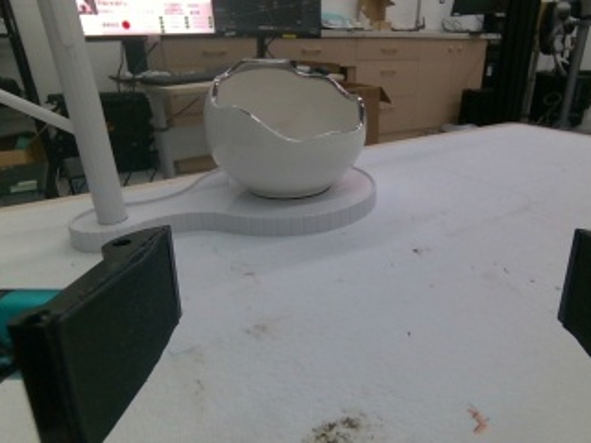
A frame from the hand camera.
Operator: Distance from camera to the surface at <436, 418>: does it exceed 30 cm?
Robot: no
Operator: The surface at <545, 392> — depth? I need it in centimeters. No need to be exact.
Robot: ~16 cm
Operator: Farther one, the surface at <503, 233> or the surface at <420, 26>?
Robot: the surface at <420, 26>
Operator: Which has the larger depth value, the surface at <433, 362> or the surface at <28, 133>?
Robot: the surface at <28, 133>
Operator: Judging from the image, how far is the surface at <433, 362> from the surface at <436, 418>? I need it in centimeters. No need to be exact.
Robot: ~3 cm
